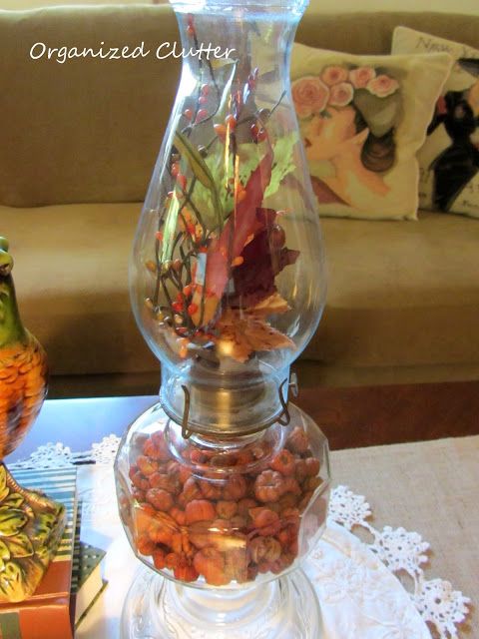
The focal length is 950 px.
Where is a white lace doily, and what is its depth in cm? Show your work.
Location: (322, 571)
Edge pixels: (35, 451), (466, 603)
Size in pixels = √((466 - 35)² + (603 - 451)²) = 457 px
Real size ≈ 30.4 cm
Depth = focal length × real size / size in pixels = 950 × 30.4 / 457 = 63.2 cm
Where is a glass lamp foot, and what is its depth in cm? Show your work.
Location: (221, 609)
Edge pixels: (123, 609), (318, 611)
Size in pixels = √((318 - 123)² + (611 - 609)²) = 195 px
Real size ≈ 12.5 cm
Depth = focal length × real size / size in pixels = 950 × 12.5 / 195 = 60.9 cm
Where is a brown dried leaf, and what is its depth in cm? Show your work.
Location: (247, 335)
Edge pixels: (220, 332), (293, 342)
Size in pixels = √((293 - 220)² + (342 - 332)²) = 74 px
Real size ≈ 4.1 cm
Depth = focal length × real size / size in pixels = 950 × 4.1 / 74 = 52.6 cm
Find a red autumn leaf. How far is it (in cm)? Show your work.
Location: (238, 230)
Edge pixels: (210, 292), (271, 152)
Size in pixels = √((271 - 210)² + (292 - 152)²) = 153 px
Real size ≈ 8.0 cm
Depth = focal length × real size / size in pixels = 950 × 8.0 / 153 = 49.7 cm
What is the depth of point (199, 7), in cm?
49.9
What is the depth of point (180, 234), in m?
0.512
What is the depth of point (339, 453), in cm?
71.4
